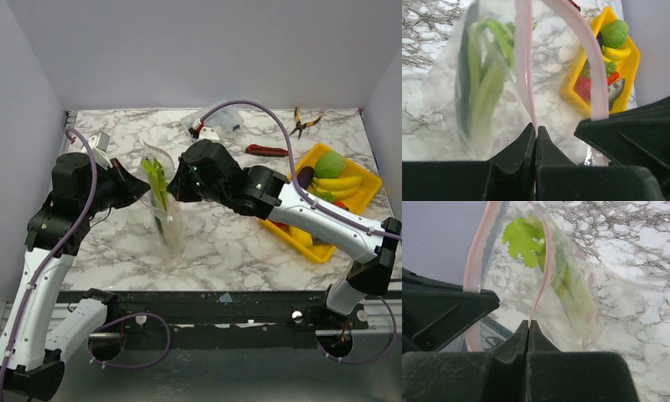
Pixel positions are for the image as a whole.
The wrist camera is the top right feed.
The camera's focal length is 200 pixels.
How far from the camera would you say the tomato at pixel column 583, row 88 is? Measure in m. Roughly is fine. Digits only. 0.53
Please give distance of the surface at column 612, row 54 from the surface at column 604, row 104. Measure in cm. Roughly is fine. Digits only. 55
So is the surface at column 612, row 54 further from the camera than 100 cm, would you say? No
